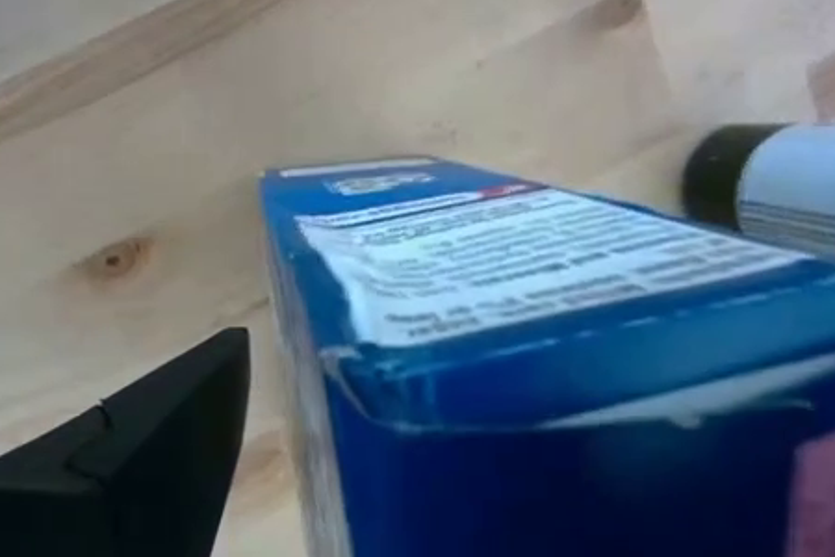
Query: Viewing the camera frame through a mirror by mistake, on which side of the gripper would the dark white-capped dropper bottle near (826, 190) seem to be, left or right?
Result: Left.
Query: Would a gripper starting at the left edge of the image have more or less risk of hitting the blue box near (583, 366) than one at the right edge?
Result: Less.
